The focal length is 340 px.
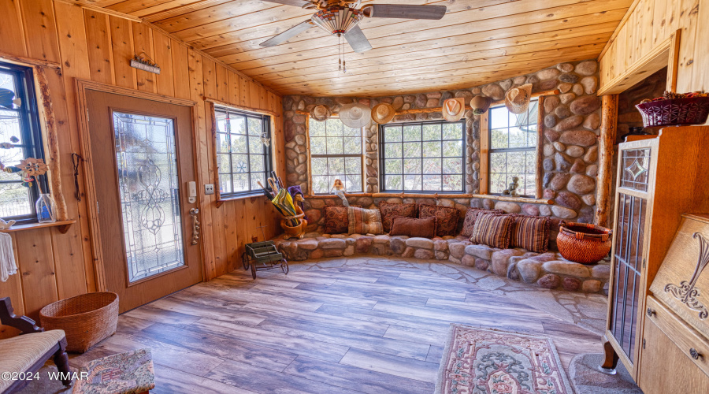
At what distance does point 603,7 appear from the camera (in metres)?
2.75

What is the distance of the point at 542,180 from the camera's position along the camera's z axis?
4164 mm

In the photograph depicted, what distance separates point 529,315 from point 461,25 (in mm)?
2621

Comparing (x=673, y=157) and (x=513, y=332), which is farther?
(x=513, y=332)

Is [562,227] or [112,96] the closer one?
[112,96]

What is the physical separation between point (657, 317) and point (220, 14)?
12.0ft

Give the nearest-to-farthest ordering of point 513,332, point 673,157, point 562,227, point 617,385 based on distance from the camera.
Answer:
point 673,157
point 617,385
point 513,332
point 562,227

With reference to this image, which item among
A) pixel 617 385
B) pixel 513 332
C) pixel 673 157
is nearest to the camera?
pixel 673 157

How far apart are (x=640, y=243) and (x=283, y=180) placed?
4.39 meters

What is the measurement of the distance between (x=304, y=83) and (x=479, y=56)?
2.27 m

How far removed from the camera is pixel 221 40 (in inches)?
141

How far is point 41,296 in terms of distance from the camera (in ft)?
8.51

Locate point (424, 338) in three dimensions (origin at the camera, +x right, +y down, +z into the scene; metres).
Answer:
(0.52, 1.06, 2.59)

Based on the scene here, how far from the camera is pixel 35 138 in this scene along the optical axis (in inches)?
101

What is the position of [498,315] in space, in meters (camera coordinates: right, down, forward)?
(1.23, 1.01, 2.93)

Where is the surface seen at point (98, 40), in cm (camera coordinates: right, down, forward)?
(-215, -131, 289)

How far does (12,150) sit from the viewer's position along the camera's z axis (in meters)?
2.46

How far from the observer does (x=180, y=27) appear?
3.34 m

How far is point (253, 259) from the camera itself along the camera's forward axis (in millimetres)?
4129

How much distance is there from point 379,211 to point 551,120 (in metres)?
2.56

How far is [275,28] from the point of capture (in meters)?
3.26

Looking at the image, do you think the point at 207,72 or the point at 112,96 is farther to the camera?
the point at 207,72

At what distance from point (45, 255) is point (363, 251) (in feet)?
11.2
